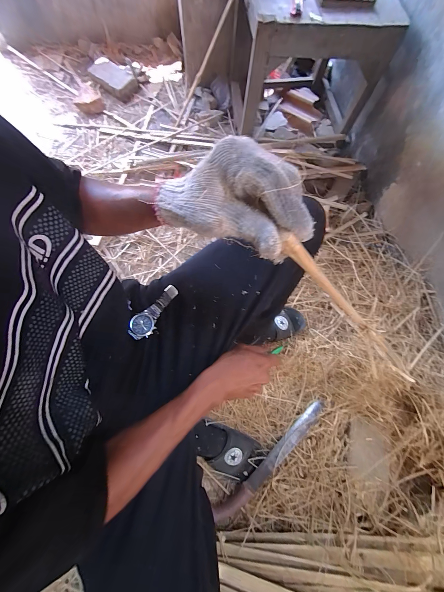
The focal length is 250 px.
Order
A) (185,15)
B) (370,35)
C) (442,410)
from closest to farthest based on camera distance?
(442,410), (370,35), (185,15)

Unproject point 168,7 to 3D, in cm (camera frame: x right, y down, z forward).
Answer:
(-26.8, -146.1, 126.2)

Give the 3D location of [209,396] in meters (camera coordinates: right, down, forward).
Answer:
(-0.018, 0.142, 0.353)

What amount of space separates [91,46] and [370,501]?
2.269 m

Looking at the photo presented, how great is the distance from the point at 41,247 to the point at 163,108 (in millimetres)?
1194

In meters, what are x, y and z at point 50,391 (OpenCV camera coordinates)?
(-0.199, 0.111, 0.289)

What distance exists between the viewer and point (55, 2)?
1249 mm

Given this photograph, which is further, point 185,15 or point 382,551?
point 185,15

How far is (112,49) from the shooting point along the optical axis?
137.3 centimetres

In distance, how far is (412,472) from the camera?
636 mm

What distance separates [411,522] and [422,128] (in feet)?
3.373

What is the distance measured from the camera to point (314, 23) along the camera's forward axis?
68.7 cm

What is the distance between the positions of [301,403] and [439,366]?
0.412m

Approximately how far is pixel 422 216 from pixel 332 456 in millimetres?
761

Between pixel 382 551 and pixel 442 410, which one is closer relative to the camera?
pixel 382 551

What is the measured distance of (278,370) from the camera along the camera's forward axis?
0.722 meters

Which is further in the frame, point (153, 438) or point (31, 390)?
point (153, 438)

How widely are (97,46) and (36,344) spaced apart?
1.862 m

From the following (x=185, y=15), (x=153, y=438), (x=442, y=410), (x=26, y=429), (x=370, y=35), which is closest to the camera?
(x=26, y=429)

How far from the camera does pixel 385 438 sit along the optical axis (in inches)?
24.18

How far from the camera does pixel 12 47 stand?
1360 millimetres

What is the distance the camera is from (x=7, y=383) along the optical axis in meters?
0.231

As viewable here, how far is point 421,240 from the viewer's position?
31.41 inches
